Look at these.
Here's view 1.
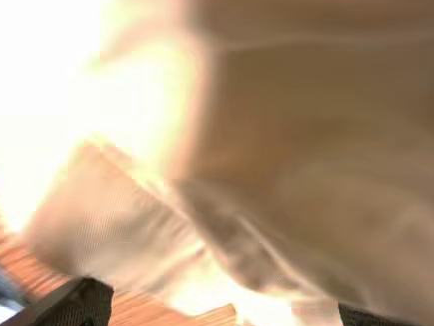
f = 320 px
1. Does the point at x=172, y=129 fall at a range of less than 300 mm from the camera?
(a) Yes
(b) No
(a) Yes
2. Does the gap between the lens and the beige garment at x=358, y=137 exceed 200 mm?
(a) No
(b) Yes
(a) No
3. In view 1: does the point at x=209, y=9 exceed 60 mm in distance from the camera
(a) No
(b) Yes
(b) Yes
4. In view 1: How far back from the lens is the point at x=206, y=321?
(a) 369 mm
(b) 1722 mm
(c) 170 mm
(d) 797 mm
(c) 170 mm
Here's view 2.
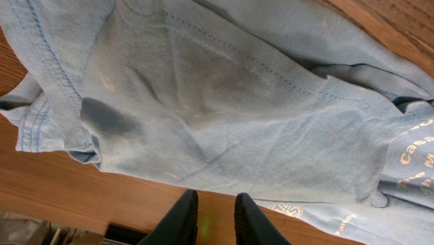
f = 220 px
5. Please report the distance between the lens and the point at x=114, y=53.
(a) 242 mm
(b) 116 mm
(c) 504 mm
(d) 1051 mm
(b) 116 mm
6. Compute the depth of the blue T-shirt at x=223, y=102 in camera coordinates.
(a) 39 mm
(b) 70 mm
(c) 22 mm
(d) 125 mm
(d) 125 mm
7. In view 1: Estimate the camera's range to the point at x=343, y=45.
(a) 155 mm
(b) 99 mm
(b) 99 mm
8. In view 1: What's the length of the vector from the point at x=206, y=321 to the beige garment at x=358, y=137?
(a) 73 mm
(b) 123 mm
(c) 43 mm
(b) 123 mm
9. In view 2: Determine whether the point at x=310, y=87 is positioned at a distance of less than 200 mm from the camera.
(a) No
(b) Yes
(b) Yes
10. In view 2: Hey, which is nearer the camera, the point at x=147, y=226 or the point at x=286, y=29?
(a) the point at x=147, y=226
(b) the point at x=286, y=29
(b) the point at x=286, y=29
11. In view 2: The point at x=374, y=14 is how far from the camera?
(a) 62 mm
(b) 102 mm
(b) 102 mm
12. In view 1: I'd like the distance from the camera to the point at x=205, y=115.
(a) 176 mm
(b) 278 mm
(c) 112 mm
(c) 112 mm
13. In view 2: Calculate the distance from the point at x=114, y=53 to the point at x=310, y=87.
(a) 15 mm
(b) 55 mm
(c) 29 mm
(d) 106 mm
(d) 106 mm
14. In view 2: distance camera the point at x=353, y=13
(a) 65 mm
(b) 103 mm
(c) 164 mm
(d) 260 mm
(b) 103 mm
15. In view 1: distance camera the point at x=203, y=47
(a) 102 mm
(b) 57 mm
(a) 102 mm
